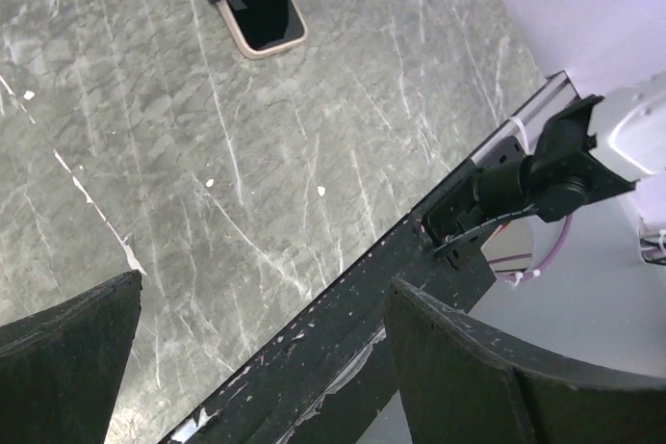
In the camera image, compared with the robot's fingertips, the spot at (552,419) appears lower.
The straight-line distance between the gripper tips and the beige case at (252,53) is 29.1 centimeters.
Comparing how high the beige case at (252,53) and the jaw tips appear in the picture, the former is higher.
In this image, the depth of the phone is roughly 38.2 centimeters.
